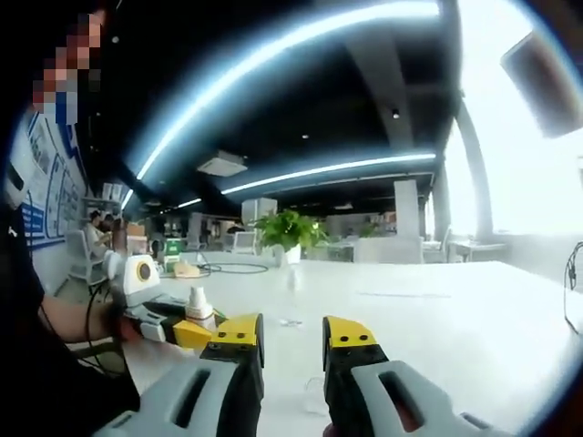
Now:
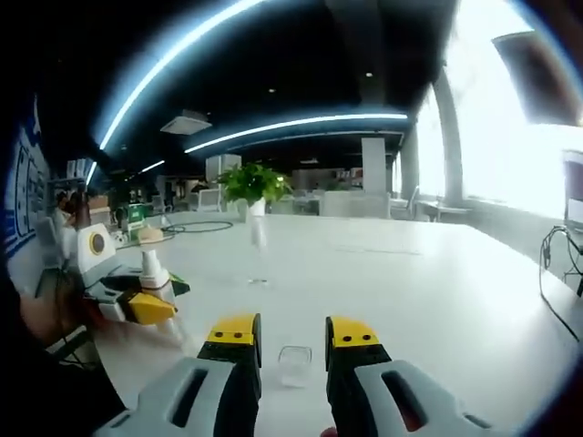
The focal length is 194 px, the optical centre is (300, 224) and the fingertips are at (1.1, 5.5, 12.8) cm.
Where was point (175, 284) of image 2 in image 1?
[217, 317]
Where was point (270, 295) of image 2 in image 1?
[303, 336]
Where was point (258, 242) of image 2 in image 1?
[293, 287]
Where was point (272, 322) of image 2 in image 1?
[302, 358]
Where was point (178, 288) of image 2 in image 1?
[219, 321]
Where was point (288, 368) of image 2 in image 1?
[313, 396]
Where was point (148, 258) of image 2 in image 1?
[196, 293]
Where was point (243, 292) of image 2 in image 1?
[278, 332]
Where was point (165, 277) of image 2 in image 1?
[209, 310]
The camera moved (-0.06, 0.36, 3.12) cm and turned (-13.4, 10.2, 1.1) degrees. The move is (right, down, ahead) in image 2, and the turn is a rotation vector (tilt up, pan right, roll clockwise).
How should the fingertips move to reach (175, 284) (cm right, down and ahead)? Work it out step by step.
Same point in image 1: (217, 317)
Lens distortion: too large to triangulate
Depth by eye ≈ 17.1 cm
Right of the camera ≈ -13.6 cm
Down from the camera ≈ 6.5 cm
From the fingertips = (right, down, depth) - fingertips = (-13.6, 6.5, 17.1) - (1.1, 5.5, 12.8) = (-14.7, 1.0, 4.3) cm
Between the fingers? no
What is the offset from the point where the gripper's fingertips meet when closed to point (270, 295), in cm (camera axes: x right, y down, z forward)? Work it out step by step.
Same point in image 1: (303, 336)
Lens distortion: too large to triangulate
Depth by eye ≈ 29.9 cm
Right of the camera ≈ -5.0 cm
Down from the camera ≈ 11.5 cm
From the fingertips = (right, down, depth) - fingertips = (-5.0, 11.5, 29.9) - (1.1, 5.5, 12.8) = (-6.1, 6.0, 17.1) cm
Between the fingers? no
